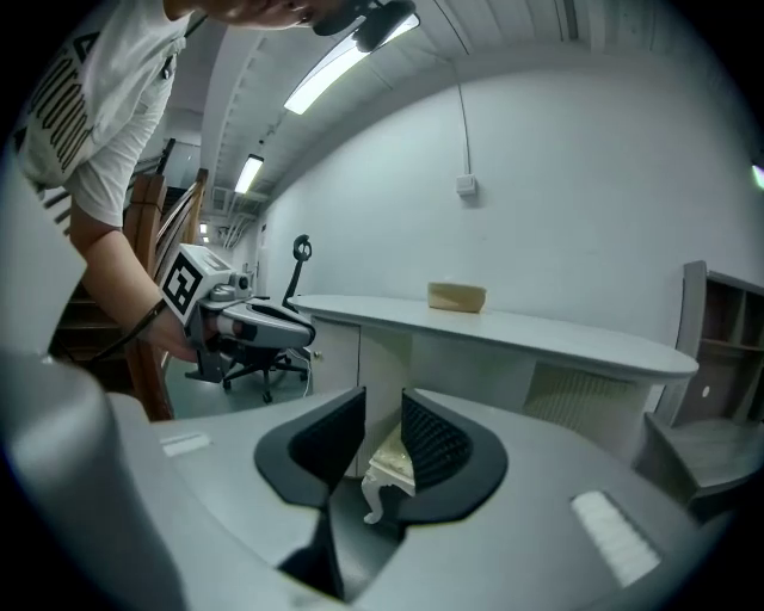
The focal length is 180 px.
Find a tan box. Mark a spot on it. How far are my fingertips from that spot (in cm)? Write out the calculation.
Where the fingertips would meet: at (375, 385), depth: about 10.7 cm
Tan box: at (456, 296), depth: about 57.8 cm
Forward = object depth - fingertip depth = 57.8 - 10.7 = 47.1 cm
Right of the fingertips: about 23.8 cm
Down from the fingertips: about -6.5 cm
Total distance = sqrt(forward^2 + right^2 + down^2) = sqrt(47.1^2 + 23.8^2 + (-6.5)^2) = 53.2 cm
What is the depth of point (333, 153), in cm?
145.8
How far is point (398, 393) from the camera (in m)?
0.596
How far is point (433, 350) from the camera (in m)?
0.859
